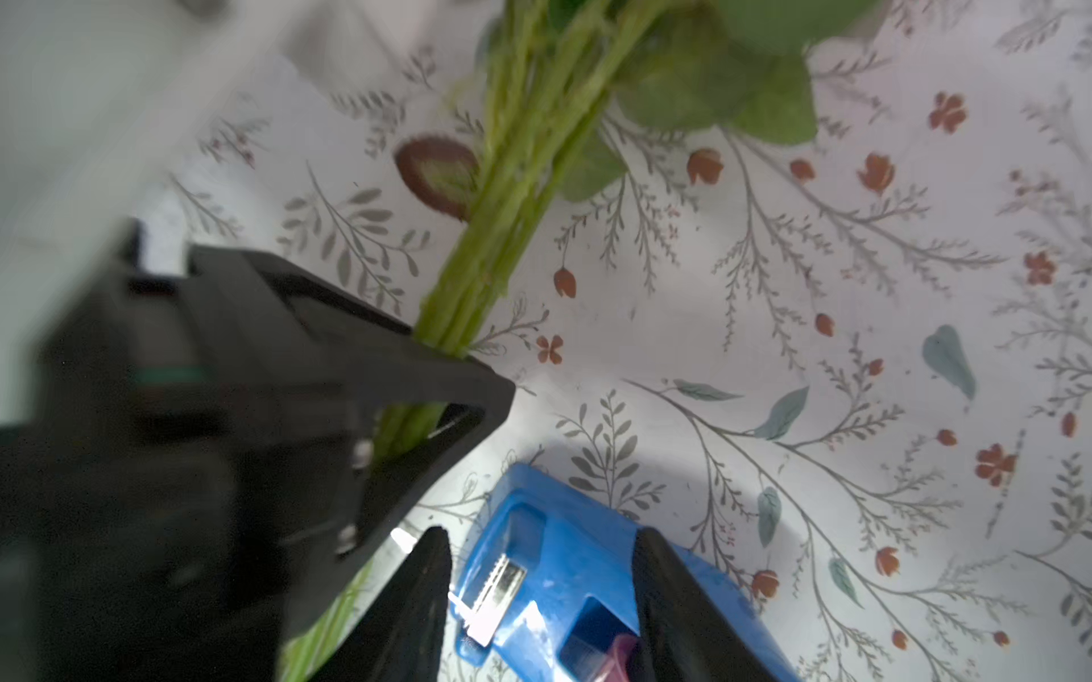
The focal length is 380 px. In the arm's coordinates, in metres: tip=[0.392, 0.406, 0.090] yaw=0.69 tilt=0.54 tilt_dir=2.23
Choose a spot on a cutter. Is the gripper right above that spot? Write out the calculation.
Cutter: at (495, 584)
Spot straight below the gripper: (540, 493)
Offset right in the image ~ -0.015 m
Offset up in the image ~ -0.023 m
Image right, in the arm's axes = (cos(yaw), sin(yaw)) = (cos(0.69), sin(0.69)) = (0.771, 0.637)
Image up, in the arm's axes = (-sin(yaw), cos(yaw)) = (-0.637, 0.771)
Move = offset right * image right + offset up * image up = -0.015 * (0.771, 0.637) + (-0.023) * (-0.637, 0.771) = (0.003, -0.027) m
Goal = tip + move = (0.392, 0.406) + (0.003, -0.027) = (0.395, 0.379) m
Length of the move = sqrt(0.003**2 + (-0.027)**2) = 0.027 m
Lined up (within 0.02 m)? 0.027 >= 0.02, so no
